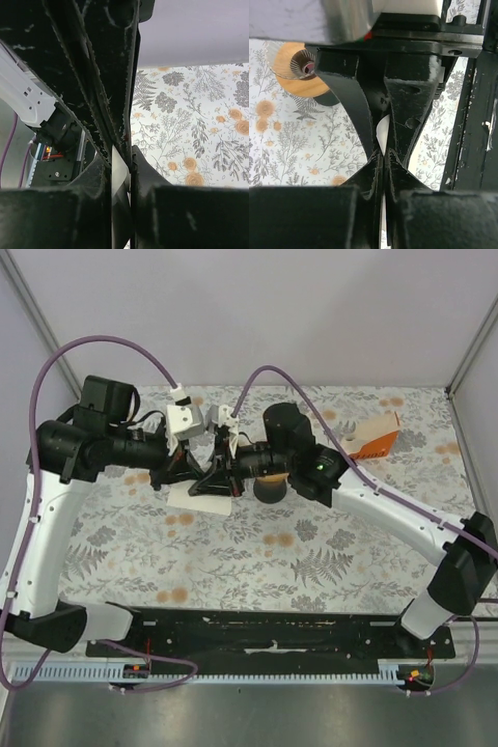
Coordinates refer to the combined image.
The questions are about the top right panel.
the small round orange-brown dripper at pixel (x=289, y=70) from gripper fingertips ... 302 mm
